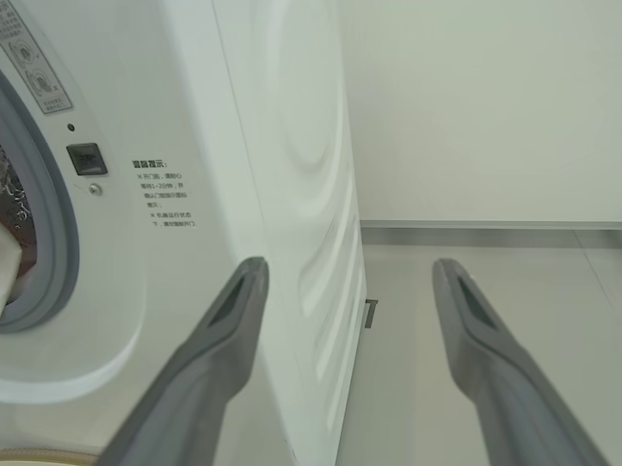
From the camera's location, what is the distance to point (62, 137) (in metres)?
0.29

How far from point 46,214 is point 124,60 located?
0.15 metres

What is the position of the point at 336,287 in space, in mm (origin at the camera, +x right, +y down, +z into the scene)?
(35, 76, 590)

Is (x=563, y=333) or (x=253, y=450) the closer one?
(x=253, y=450)

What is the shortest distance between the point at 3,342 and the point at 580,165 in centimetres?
97.2

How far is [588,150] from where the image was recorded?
0.81 m

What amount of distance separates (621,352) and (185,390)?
0.82m

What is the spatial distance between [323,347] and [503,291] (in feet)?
1.67

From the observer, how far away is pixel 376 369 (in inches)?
28.22

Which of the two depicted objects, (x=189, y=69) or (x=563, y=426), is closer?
(x=563, y=426)

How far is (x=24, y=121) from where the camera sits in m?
0.29

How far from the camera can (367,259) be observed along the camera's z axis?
1038 millimetres

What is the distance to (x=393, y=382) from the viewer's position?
0.69 metres

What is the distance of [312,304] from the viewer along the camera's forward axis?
1.545ft

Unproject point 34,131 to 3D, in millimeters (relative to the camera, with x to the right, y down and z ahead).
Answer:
(-187, -69, 297)

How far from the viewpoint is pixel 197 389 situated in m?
0.07

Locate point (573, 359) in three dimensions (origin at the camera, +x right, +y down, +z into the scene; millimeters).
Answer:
(438, 211, 665)

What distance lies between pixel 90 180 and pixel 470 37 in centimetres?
71.6

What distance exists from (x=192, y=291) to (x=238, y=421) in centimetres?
15.2

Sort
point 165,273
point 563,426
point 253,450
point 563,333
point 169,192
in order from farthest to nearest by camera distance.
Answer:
point 563,333 → point 253,450 → point 165,273 → point 169,192 → point 563,426

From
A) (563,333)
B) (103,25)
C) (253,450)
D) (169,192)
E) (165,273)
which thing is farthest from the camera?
(563,333)

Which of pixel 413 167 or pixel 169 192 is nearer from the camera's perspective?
pixel 169 192

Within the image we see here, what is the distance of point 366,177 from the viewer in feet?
3.10
